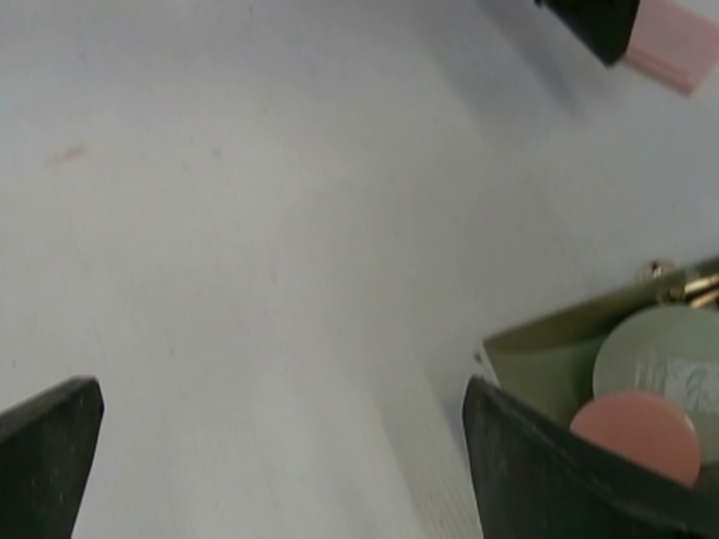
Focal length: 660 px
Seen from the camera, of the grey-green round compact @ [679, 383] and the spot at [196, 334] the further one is the spot at [196, 334].
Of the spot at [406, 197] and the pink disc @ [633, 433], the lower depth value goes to the pink disc @ [633, 433].
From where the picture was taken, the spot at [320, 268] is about 16.3 in away.
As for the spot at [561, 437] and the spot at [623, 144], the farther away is the spot at [623, 144].
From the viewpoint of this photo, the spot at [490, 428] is 5.2 in away.
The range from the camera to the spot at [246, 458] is 14.5 in.
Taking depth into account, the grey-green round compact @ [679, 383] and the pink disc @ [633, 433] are 1.3 in apart.
